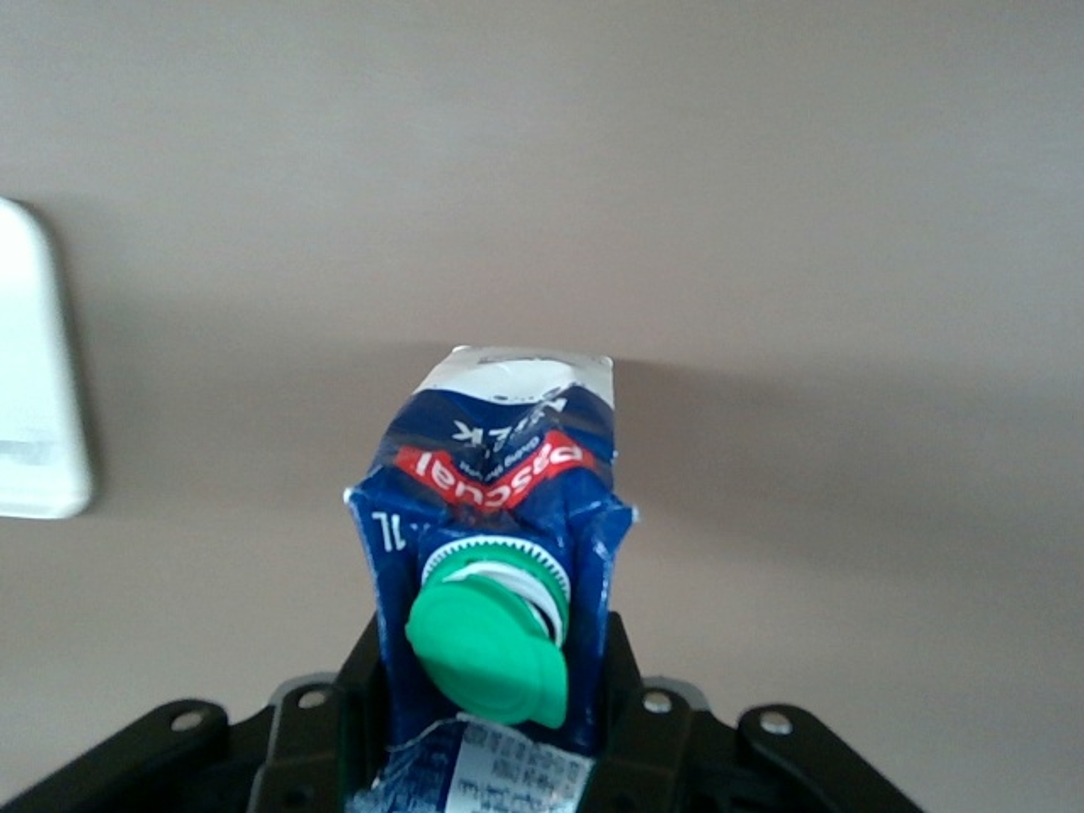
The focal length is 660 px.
Query: how wide the green cap at (486, 644) is in cm? Use a full sentence.
Result: The width across the green cap at (486, 644) works out to 3.5 centimeters.
Query: i need the depth for the green cap at (486, 644)
In cm, please. Use a full sentence.
Result: Looking through the camera, the green cap at (486, 644) is about 11.9 centimeters away.
